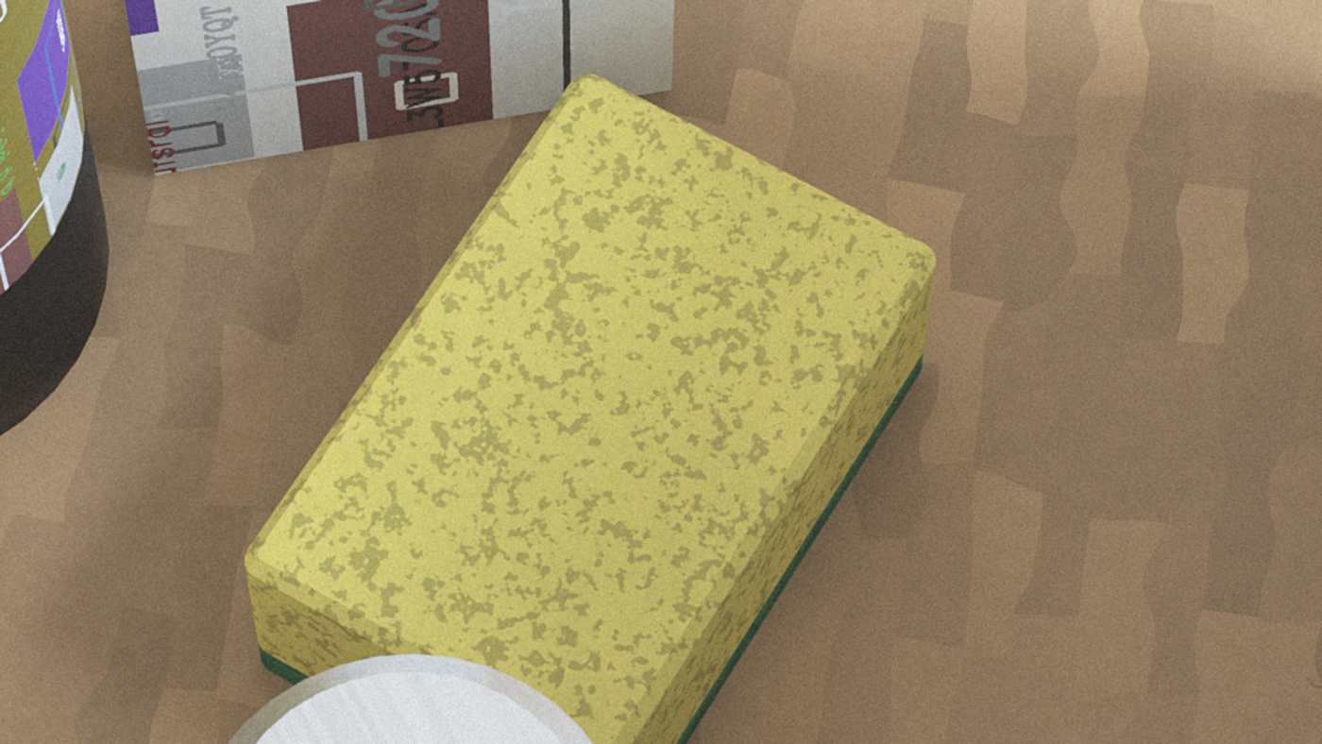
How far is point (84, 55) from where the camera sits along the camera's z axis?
74.7cm

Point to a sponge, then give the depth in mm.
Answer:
[602,426], 675 mm

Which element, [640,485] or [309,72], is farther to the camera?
[309,72]

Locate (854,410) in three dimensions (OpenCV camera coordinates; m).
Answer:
(0.029, 0.006, 0.686)

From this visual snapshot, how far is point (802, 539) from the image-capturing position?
698 mm

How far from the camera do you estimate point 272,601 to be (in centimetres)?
67.1

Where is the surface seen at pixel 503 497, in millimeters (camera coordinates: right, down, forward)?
(-23, 18, 670)

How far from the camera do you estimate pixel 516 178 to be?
694 mm

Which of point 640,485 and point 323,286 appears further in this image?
point 323,286

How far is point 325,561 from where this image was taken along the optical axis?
0.665m

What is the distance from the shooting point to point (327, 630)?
668 mm

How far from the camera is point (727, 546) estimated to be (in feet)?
2.188

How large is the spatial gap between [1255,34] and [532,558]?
16.5cm

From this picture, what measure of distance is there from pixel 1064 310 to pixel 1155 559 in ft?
0.147

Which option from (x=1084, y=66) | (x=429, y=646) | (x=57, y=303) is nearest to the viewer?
(x=429, y=646)

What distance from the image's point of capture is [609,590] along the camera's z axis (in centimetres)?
66.4

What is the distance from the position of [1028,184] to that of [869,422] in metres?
0.058

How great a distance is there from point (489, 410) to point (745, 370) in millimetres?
38
